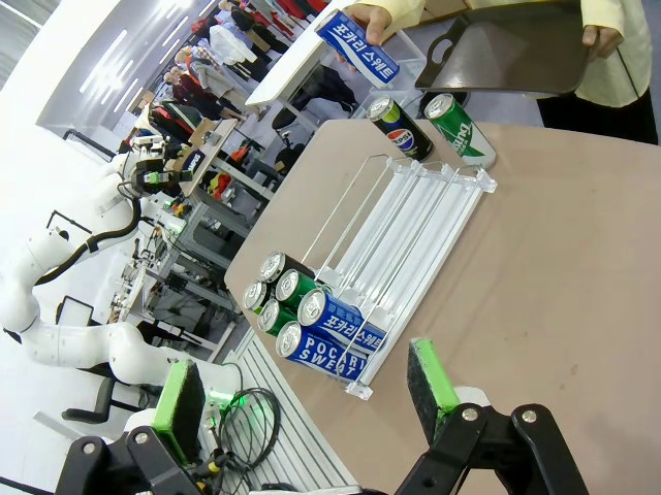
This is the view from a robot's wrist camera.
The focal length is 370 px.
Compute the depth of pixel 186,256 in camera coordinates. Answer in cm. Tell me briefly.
Pixel 186,256 lies at roughly 293.8 centimeters from the camera.
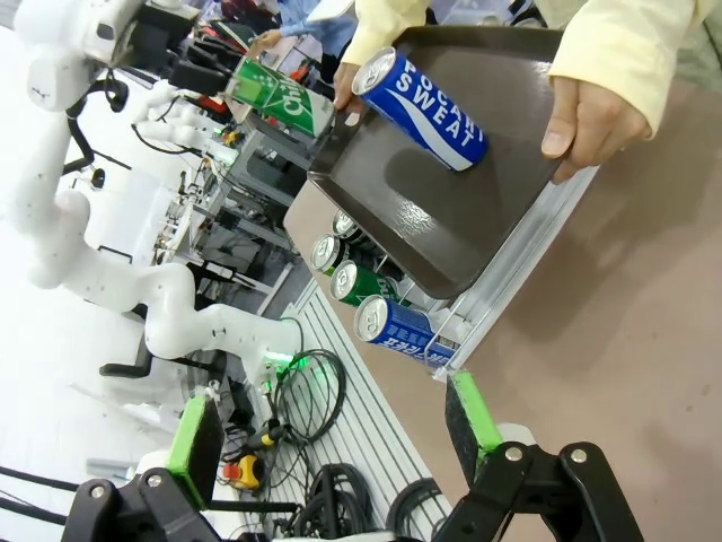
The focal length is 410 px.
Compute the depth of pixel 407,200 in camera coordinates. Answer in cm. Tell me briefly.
Pixel 407,200 lies at roughly 43.8 centimeters from the camera.
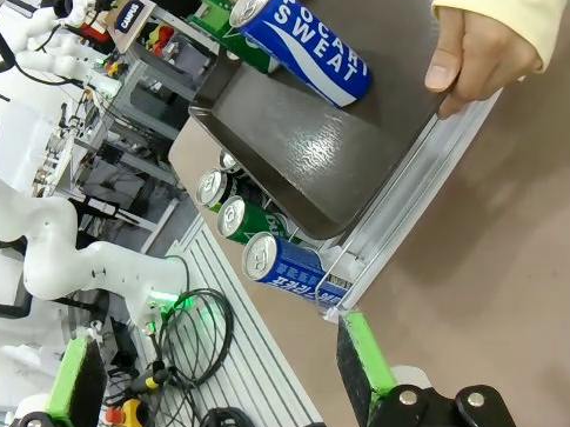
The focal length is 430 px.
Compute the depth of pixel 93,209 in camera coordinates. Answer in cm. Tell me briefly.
Pixel 93,209 lies at roughly 303.6 centimeters from the camera.
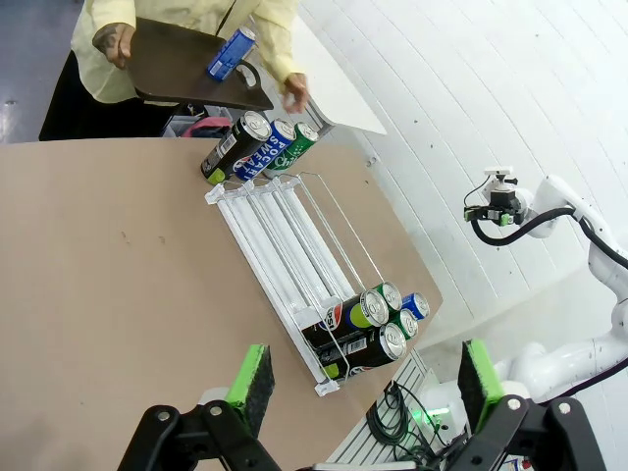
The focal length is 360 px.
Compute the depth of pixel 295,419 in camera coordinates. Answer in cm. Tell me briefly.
Pixel 295,419 lies at roughly 48.3 centimeters from the camera.
